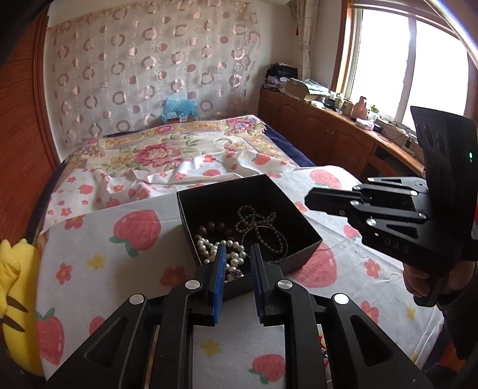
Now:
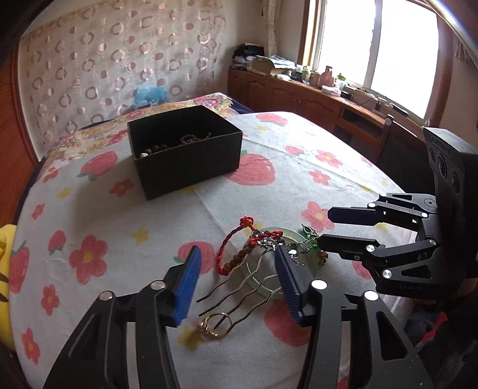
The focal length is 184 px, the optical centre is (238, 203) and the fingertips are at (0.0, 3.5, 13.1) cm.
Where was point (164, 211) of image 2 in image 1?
[233, 321]
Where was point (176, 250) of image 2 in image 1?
[250, 363]
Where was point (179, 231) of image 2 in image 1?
[251, 343]
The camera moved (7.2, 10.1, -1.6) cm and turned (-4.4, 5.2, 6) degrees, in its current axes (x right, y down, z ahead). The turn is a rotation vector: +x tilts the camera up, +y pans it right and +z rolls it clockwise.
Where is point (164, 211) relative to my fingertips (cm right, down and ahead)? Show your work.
Same point in image 1: (233, 321)
Lens distortion: too large to triangulate
Depth ≈ 18.8 cm
Right of the camera ≈ -8.0 cm
Down from the camera ≈ 0.8 cm
From the fingertips = (right, down, depth) − fingertips = (-8.0, 0.8, 18.8) − (0.0, 3.5, 13.1) = (-8.0, -2.7, 5.7) cm
Is that point where the fingertips would close? no
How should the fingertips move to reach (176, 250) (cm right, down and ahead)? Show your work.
Same point in image 1: (250, 363)
Lens distortion: too large to triangulate
Depth ≈ 15.8 cm
Right of the camera ≈ -5.7 cm
Down from the camera ≈ 4.2 cm
From the fingertips = (right, down, depth) − fingertips = (-5.7, 4.2, 15.8) − (0.0, 3.5, 13.1) = (-5.7, 0.7, 2.7) cm
Is that point where the fingertips would close? no
